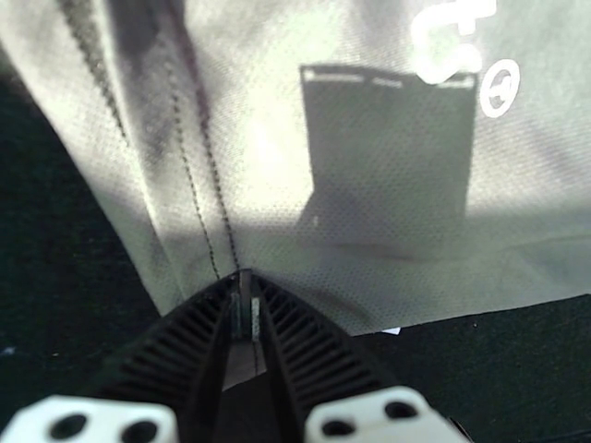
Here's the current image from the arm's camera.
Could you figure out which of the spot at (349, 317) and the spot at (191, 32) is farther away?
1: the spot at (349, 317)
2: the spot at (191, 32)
1: the spot at (349, 317)
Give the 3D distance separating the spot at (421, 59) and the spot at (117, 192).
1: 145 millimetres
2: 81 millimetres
2: 81 millimetres
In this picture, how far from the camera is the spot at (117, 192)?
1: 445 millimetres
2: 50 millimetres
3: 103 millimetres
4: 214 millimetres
3: 103 millimetres
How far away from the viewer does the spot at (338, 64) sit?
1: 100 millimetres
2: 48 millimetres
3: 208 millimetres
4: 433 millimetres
1: 100 millimetres
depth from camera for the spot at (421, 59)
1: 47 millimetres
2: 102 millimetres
2: 102 millimetres
